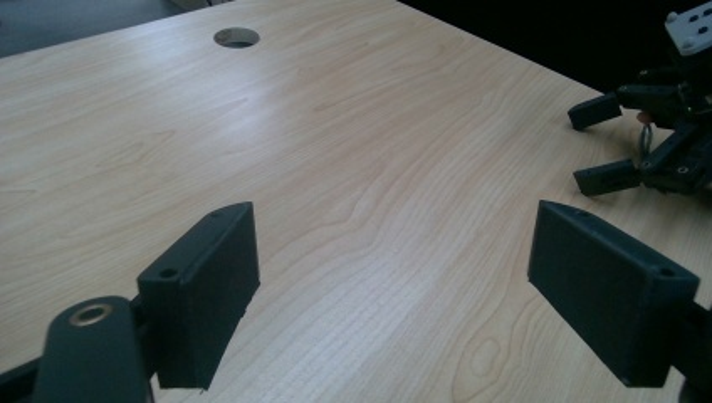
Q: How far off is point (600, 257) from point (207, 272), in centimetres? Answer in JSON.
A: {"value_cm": 8.1}
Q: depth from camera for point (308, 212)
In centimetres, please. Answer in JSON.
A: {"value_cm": 25.7}
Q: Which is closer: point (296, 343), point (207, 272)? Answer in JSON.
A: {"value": "point (207, 272)"}
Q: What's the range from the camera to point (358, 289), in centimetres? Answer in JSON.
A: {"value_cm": 22.2}
